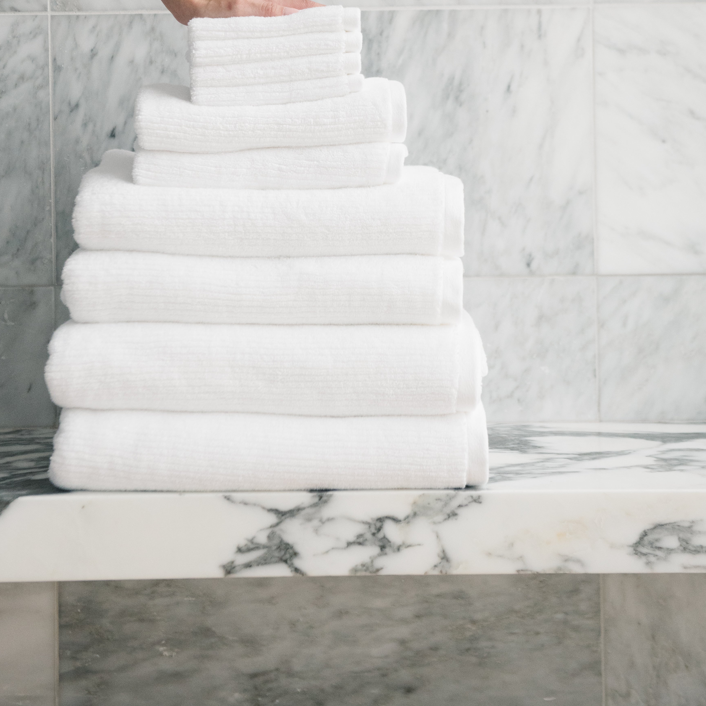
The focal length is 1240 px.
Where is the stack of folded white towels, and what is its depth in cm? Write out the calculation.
Position in the image: (267, 282)
Endpoints: (259, 487), (282, 19)
Size in pixels = √((282 - 259)² + (487 - 19)²) = 469 px
Physical size ≈ 45.3 cm
Distance = focal length × physical size / size in pixels = 1240 × 45.3 / 469 = 119.8 cm
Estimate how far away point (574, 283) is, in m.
1.618
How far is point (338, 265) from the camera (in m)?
1.194
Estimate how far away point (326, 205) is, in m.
1.201
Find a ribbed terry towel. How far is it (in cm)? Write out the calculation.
Position in the image: (268, 452)
Endpoints: (55, 452), (486, 452)
Size in pixels = 486 - 55 = 431 px
Physical size ≈ 40.8 cm
Distance = focal length × physical size / size in pixels = 1240 × 40.8 / 431 = 117.4 cm
